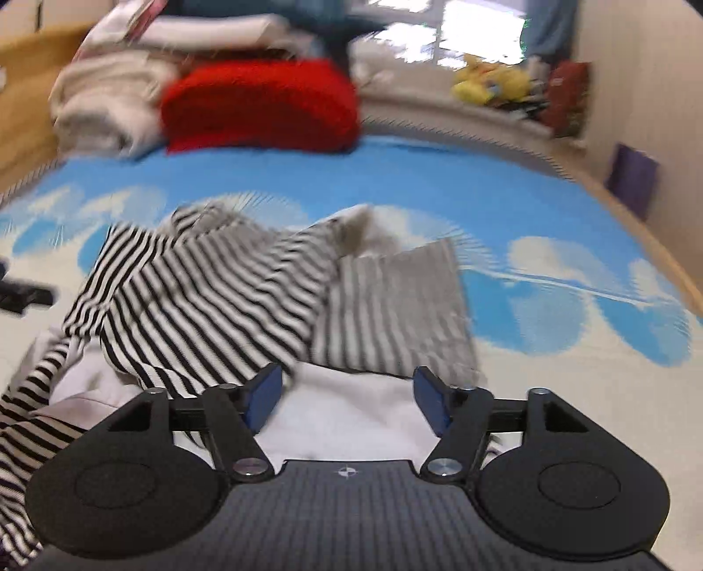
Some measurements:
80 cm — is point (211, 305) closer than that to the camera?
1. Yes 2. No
1
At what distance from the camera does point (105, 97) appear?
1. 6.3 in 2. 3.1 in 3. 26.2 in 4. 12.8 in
3
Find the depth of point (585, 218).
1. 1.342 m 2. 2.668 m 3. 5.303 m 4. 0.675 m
4
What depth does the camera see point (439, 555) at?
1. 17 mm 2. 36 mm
2
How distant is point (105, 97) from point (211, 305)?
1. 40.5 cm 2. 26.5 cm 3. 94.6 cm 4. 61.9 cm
3
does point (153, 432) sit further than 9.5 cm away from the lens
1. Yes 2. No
2
